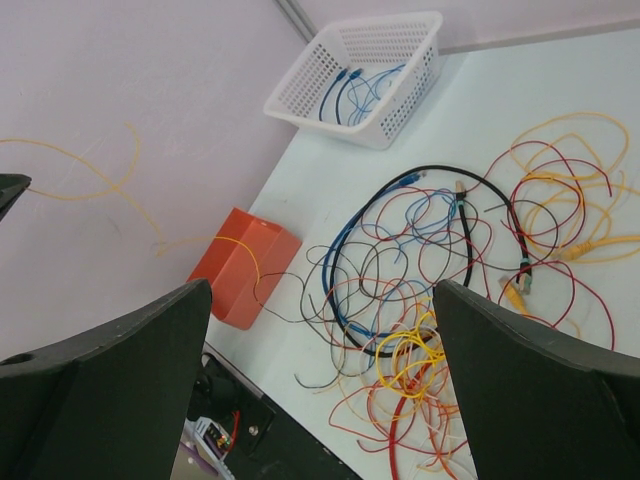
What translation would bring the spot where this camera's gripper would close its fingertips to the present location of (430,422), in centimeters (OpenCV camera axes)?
(12.4, 19.1, 29.9)

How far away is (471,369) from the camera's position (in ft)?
0.370

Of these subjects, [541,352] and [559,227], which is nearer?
[541,352]

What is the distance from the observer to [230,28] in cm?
81.7

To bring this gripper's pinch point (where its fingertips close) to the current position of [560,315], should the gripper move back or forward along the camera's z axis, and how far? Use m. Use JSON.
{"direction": "forward", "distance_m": 0.272}

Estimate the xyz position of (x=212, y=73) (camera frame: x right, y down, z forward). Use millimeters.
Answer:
(-234, -353, 812)

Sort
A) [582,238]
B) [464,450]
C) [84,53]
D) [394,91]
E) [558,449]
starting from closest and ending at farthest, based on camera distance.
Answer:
[558,449] < [464,450] < [582,238] < [394,91] < [84,53]

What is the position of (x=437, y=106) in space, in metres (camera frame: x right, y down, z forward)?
(0.200, -0.241, 0.688)

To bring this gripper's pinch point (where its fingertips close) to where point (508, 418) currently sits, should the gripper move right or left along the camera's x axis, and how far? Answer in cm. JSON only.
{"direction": "right", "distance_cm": 4.4}

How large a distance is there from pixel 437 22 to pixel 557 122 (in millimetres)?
257

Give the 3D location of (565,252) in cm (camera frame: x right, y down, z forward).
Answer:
(27.7, 1.1, 44.5)

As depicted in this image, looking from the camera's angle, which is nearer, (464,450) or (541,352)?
(541,352)

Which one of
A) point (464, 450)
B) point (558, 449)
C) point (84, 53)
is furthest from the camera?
point (84, 53)

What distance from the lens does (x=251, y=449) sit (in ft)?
1.876

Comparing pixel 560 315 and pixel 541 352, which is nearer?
pixel 541 352

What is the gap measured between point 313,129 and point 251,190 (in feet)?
0.772

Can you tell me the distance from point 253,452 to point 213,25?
2.603 ft

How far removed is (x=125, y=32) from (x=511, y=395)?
2.736ft

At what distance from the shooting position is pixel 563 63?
574mm

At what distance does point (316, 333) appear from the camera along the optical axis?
60.9 centimetres

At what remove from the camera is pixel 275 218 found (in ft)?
2.673

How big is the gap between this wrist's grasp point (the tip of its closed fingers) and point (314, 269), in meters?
0.530

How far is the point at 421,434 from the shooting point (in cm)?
44.8

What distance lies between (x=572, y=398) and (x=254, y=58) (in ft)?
3.057

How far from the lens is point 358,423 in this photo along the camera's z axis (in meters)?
0.499

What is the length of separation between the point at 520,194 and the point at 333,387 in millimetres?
366

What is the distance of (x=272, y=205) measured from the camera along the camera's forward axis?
2.770 ft
